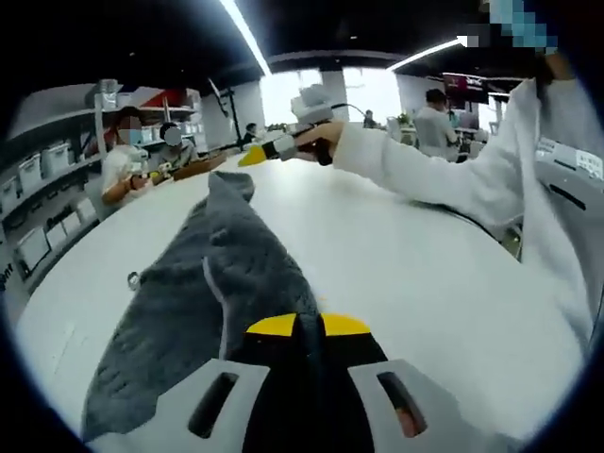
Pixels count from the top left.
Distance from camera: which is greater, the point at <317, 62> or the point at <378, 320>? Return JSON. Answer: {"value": "point at <317, 62>"}
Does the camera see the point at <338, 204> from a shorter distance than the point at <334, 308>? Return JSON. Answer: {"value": false}
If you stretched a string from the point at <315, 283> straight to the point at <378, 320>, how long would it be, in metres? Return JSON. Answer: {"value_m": 0.069}
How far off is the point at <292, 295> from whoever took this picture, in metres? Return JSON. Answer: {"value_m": 0.139}
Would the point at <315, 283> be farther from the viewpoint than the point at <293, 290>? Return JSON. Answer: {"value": true}
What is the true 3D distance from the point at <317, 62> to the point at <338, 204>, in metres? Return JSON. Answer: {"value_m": 5.777}
